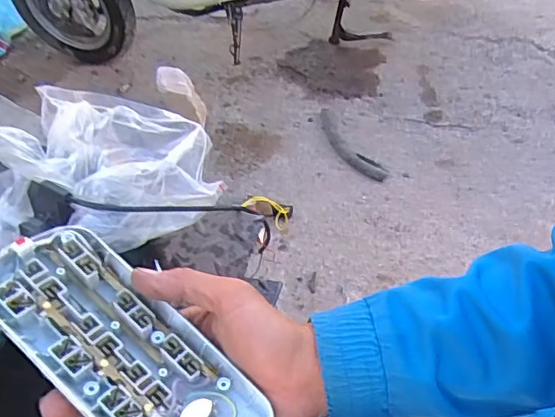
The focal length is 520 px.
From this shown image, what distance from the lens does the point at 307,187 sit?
1.474m

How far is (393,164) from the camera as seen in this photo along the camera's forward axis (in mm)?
1485

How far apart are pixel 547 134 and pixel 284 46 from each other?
998 mm

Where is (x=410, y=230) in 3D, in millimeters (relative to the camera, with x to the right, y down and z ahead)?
(351, 58, 1328)

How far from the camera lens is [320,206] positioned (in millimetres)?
1430

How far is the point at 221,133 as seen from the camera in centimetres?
172.7

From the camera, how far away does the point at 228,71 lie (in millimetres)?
1955

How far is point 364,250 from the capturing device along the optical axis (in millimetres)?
1317

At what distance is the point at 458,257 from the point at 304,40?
1120 millimetres

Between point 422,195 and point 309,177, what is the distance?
1.069ft

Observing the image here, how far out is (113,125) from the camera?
504mm

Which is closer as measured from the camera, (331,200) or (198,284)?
(198,284)

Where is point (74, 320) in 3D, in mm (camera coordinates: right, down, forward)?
(-118, 68, 325)

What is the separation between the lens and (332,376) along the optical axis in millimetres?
311

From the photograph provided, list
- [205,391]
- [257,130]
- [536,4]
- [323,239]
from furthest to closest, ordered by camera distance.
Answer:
1. [536,4]
2. [257,130]
3. [323,239]
4. [205,391]

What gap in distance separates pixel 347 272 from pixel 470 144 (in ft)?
1.889

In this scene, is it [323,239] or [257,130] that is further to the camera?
[257,130]

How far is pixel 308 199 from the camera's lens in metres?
1.446

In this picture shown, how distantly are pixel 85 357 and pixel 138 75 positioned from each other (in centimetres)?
188.4

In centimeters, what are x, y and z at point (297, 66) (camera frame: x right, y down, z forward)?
(8.1, -49.1, 189.3)

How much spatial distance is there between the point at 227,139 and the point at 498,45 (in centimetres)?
100.6

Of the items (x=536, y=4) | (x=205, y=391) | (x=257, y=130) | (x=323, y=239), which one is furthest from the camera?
(x=536, y=4)

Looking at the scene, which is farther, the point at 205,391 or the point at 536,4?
the point at 536,4
